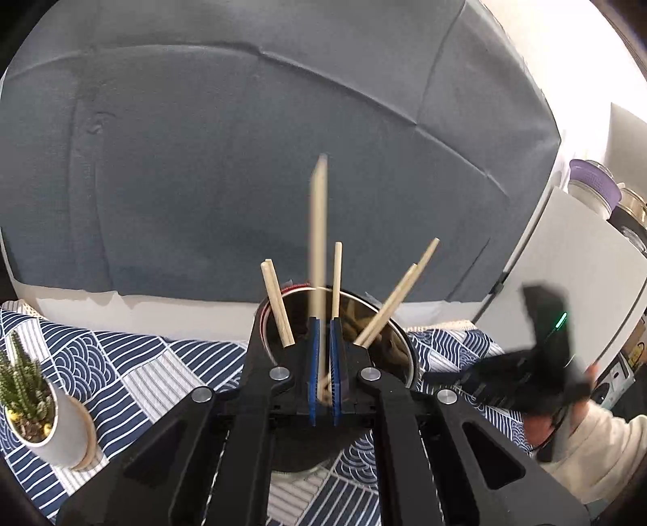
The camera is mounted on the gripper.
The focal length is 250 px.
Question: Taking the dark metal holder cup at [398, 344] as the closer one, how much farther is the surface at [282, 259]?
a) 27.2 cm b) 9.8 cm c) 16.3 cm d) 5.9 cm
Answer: c)

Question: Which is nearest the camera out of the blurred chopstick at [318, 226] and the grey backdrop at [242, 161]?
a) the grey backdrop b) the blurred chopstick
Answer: a)

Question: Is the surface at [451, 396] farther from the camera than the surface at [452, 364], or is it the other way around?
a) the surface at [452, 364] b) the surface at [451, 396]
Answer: a)

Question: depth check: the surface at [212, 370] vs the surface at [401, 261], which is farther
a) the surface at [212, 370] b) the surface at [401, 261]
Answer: b)

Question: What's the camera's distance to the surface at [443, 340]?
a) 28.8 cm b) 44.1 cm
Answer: b)

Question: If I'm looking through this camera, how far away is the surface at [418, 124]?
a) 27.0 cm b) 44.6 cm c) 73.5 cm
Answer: a)

